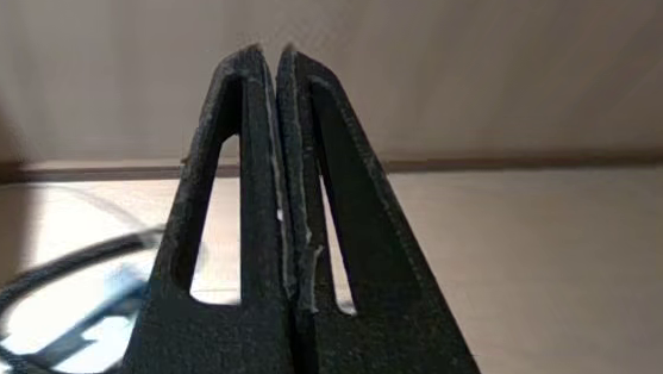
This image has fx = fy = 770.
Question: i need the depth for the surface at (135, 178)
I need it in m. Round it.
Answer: 0.98 m.

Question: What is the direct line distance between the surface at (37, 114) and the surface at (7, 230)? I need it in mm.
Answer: 164 mm.

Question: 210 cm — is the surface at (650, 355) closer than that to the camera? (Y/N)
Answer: Y.

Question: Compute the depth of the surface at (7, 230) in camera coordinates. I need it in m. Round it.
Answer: 0.94 m.

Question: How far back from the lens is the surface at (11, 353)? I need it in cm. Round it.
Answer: 84 cm.

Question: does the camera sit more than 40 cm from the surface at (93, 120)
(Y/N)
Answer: Y.

